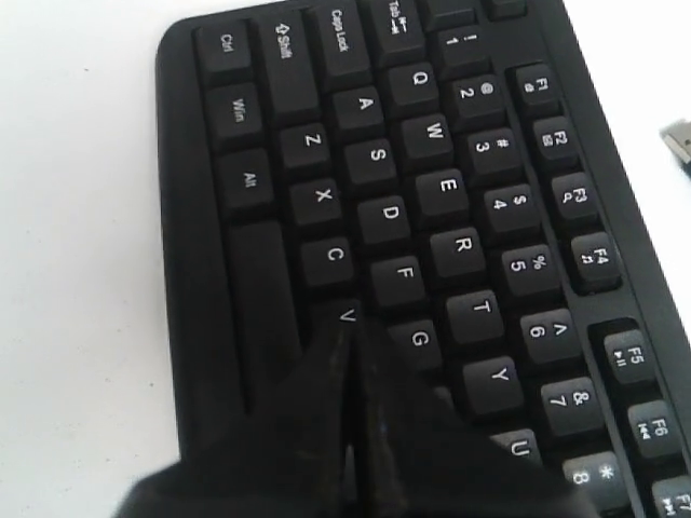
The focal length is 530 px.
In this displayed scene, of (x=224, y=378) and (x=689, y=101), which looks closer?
(x=224, y=378)

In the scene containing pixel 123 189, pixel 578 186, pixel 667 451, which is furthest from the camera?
pixel 123 189

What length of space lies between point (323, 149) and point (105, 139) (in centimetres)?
8.3

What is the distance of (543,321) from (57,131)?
0.175 meters

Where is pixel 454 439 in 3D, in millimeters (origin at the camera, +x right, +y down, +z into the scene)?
(14, 26, 68)

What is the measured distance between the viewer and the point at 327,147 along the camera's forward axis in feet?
0.545

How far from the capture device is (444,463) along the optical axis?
61 mm

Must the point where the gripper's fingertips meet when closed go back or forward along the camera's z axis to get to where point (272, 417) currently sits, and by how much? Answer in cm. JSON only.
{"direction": "back", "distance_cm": 4.5}

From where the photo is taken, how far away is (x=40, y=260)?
18.0cm

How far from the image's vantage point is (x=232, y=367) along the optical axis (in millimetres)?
152

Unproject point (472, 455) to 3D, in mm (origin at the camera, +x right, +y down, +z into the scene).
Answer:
(15, 26, 64)

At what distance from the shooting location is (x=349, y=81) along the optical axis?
0.173m

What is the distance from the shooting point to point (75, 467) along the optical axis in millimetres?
163

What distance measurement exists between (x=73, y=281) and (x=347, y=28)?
123 mm

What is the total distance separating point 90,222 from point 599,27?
0.199 m

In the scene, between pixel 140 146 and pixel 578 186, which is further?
pixel 140 146

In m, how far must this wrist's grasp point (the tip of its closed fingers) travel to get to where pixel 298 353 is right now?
0.033

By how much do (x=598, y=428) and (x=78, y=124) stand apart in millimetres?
193

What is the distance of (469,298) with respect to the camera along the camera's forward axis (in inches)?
5.99

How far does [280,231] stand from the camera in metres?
0.159

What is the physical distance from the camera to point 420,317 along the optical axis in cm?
15.2

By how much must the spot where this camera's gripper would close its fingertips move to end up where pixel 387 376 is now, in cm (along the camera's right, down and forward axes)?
(0.5, -1.1, -3.1)

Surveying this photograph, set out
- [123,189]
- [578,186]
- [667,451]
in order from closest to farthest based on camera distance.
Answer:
[667,451], [578,186], [123,189]

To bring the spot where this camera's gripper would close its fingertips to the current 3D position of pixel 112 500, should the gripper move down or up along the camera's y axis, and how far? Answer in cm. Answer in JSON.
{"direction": "down", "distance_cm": 4.5}

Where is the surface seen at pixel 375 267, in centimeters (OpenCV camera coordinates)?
(0.9, 0.9, 15.5)

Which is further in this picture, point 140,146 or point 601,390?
point 140,146

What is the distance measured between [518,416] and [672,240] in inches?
3.42
